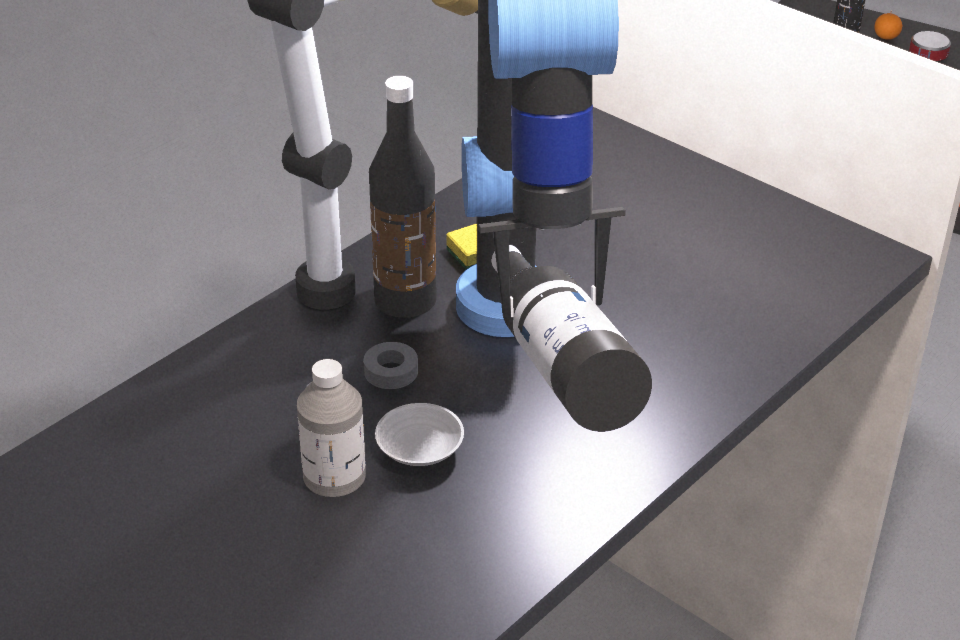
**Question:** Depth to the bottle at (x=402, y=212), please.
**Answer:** About 177 cm

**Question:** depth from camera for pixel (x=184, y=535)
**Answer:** About 159 cm

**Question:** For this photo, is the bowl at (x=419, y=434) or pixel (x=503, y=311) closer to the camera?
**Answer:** Pixel (x=503, y=311)

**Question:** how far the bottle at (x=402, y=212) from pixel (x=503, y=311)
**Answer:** About 41 cm

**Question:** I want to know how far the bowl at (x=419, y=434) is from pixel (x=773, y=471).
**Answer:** About 85 cm

